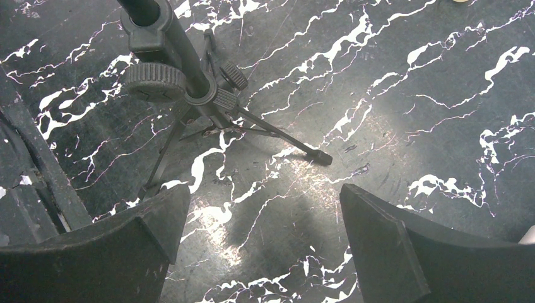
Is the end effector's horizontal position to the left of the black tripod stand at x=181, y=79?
nope
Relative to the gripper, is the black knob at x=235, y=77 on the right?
nope
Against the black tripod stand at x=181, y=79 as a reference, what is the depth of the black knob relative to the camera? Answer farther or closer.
farther
